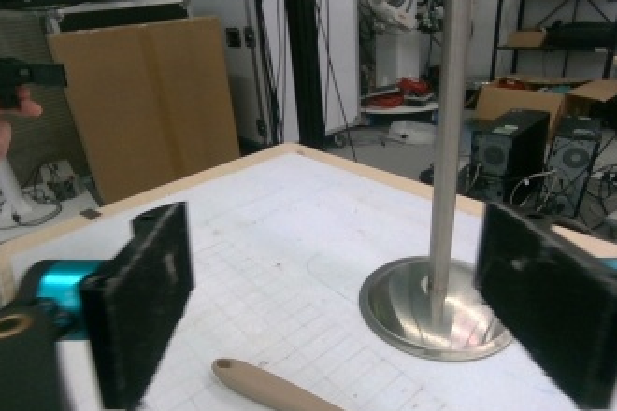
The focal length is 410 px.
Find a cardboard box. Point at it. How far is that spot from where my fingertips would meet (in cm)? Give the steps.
Where the fingertips would meet: at (323, 234), depth ≈ 11.2 cm
Cardboard box: at (146, 92), depth ≈ 187.1 cm
Forward = object depth - fingertip depth = 187.1 - 11.2 = 175.9 cm
Right of the fingertips ≈ -67.7 cm
Down from the fingertips ≈ -55.2 cm
Straight-line distance = √(forward² + right² + down²) = √(175.9² + (-67.7)² + (-55.2)²) = 196.4 cm
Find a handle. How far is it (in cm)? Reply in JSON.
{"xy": [268, 389], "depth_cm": 31.1}
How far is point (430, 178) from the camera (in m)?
2.107
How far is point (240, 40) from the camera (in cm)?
221.7
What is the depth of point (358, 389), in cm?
31.8
